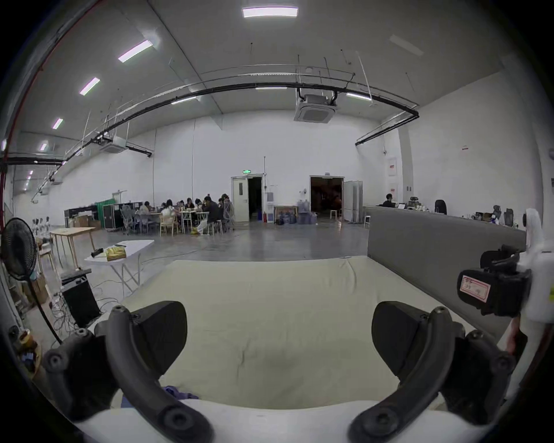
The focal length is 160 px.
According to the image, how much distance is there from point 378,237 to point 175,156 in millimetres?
8217

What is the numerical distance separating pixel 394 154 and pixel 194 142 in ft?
30.337

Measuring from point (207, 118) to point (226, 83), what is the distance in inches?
108.93

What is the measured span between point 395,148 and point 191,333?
344.55 inches

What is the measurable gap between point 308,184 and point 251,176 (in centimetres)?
243.8

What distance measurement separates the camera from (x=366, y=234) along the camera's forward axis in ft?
14.668

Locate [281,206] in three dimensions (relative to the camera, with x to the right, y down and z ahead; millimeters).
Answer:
(162, -638, 6657)

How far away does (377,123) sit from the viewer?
6.375m

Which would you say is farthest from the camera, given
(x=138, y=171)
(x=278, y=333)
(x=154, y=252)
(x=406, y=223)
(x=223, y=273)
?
(x=138, y=171)

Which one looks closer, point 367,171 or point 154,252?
point 154,252

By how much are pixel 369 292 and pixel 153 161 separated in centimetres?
921.0

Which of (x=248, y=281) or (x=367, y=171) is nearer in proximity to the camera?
(x=248, y=281)

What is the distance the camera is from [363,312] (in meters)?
0.700

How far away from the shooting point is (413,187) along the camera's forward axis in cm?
555.8

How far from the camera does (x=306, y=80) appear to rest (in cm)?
394.4

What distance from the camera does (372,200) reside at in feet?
22.812

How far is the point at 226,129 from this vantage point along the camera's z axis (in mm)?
6342

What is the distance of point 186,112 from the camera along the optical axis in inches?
215.78

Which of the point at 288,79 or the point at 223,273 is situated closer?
the point at 223,273

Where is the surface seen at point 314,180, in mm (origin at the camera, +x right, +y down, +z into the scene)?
(1682, -1860, 7171)

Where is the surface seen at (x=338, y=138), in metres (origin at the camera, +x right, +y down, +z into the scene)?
(2.811, -3.826, 6.576)

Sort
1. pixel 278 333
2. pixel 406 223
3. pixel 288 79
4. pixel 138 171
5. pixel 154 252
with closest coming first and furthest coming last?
pixel 278 333, pixel 406 223, pixel 154 252, pixel 288 79, pixel 138 171

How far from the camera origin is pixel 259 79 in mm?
3909
